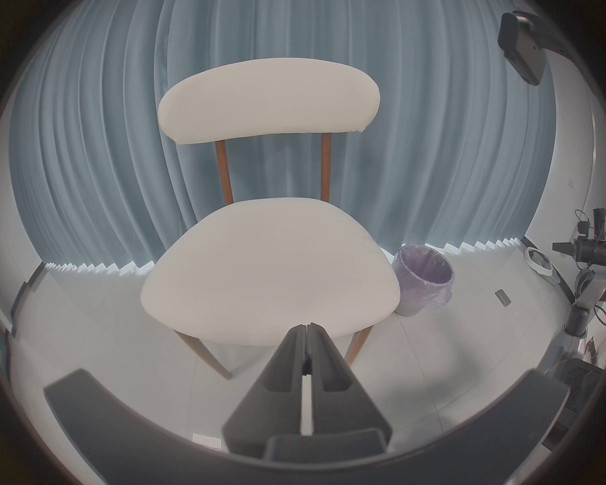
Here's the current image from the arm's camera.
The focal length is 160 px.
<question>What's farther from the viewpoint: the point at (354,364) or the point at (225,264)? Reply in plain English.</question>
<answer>Measured from the camera, the farther of the point at (354,364) and the point at (225,264) is the point at (354,364).</answer>
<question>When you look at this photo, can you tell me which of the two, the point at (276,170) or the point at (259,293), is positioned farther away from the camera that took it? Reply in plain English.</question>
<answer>In this photo, of the point at (276,170) and the point at (259,293), the more distant one is the point at (276,170).</answer>
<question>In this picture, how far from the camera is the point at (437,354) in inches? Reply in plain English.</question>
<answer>The point at (437,354) appears at a camera distance of 17.4 inches.</answer>
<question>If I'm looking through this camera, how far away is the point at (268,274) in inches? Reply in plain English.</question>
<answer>Along the camera's viewing axis, the point at (268,274) is 8.8 inches out.</answer>
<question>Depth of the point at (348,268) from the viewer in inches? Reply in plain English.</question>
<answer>The distance between the lens and the point at (348,268) is 9.0 inches.</answer>
